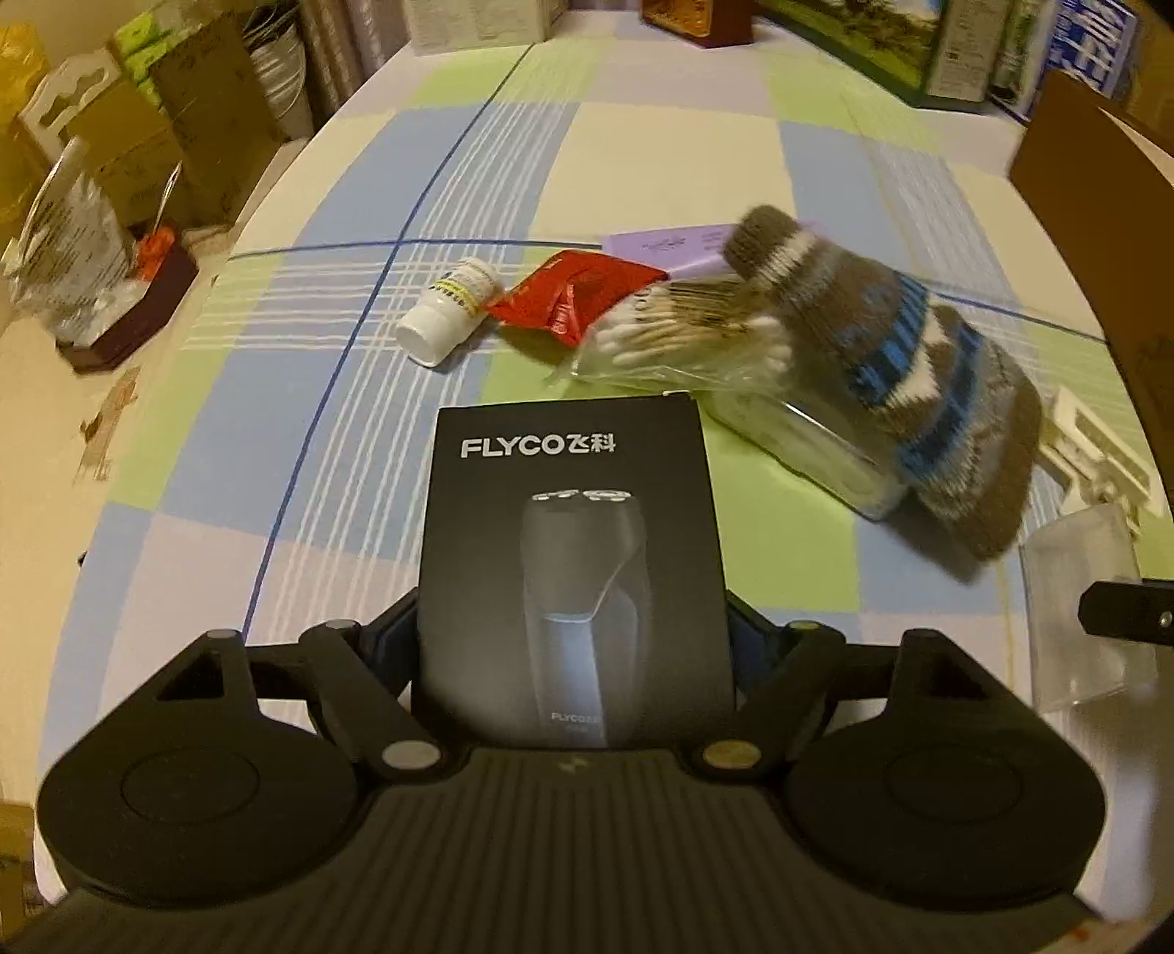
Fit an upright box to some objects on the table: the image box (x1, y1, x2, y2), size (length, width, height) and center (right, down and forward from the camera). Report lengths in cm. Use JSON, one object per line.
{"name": "gray knitted sock", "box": [723, 206, 1042, 559], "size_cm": [12.6, 8.1, 8.1], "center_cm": [11.2, -3.6, 16.8]}
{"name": "white plastic part", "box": [394, 258, 501, 368], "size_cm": [4.9, 2.3, 2.3], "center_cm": [-5.6, -6.7, 22.1]}

